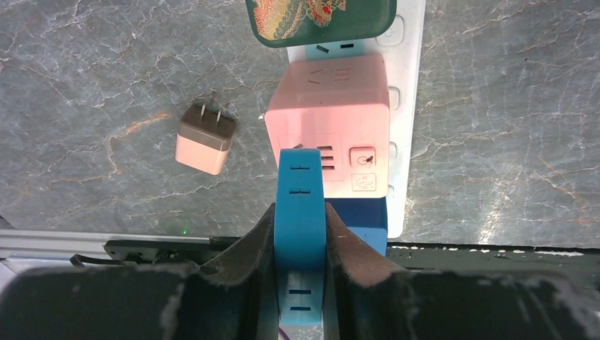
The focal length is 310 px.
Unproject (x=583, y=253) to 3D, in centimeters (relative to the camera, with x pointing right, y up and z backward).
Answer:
(28.9, -8.6, -31.5)

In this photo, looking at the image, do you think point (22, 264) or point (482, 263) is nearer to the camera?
point (482, 263)

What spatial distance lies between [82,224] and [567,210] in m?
0.534

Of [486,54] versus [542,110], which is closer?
[486,54]

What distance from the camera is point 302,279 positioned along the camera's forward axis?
0.332 feet

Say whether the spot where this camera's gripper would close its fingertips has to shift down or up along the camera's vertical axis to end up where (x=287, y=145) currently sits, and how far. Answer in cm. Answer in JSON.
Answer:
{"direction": "up", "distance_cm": 3.1}

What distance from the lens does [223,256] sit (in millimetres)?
86

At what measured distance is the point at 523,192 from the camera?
27.1 cm

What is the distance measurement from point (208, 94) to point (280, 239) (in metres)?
0.180

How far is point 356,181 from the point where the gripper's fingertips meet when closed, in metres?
0.035

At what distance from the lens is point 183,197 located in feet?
1.070

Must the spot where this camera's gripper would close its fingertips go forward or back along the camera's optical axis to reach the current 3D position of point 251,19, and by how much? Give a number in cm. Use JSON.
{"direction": "back", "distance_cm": 3.1}

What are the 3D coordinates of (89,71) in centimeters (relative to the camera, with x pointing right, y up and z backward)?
(-17.1, 7.8, -24.0)

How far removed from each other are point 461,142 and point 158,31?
9.57 inches

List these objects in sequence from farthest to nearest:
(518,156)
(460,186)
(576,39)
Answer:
(460,186) → (518,156) → (576,39)

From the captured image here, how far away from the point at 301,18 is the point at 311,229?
3.07 inches

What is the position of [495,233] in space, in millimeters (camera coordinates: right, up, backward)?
(194, -64, -310)

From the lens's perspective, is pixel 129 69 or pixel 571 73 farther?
pixel 129 69

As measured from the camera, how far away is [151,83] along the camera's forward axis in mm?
241

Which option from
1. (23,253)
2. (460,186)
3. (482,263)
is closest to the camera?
(460,186)

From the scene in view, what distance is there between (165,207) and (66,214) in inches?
5.56

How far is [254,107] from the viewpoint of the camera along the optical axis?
24.5 cm

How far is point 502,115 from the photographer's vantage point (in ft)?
0.742

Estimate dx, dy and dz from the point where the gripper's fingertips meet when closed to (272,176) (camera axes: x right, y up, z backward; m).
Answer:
(-0.029, 0.013, -0.143)

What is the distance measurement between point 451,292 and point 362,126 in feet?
0.374

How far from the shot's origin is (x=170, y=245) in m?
0.382

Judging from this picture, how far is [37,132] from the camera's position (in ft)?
0.945
